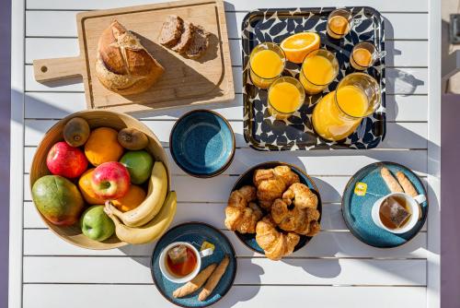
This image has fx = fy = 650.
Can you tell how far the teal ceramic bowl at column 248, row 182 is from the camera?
1.32 metres

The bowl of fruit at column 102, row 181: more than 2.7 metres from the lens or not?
no

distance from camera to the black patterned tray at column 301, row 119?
1.35 metres

